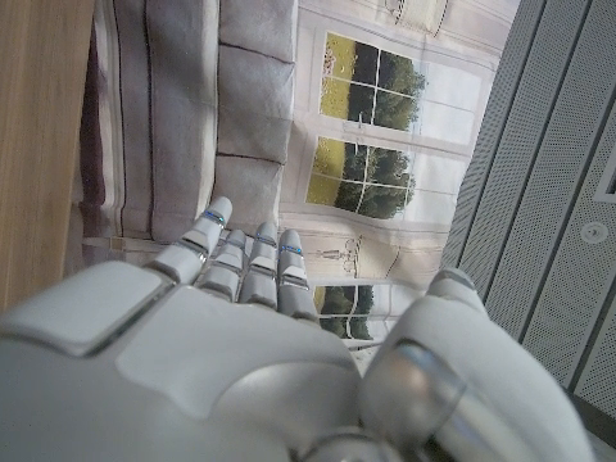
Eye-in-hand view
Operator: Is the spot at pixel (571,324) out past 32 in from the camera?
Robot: yep
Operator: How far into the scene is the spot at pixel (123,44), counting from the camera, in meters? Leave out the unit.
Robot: 0.524
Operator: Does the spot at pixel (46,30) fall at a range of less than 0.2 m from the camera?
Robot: nope
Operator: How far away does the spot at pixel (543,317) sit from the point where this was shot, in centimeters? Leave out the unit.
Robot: 114.1
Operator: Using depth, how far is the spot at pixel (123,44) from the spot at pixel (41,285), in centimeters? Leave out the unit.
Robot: 41.5
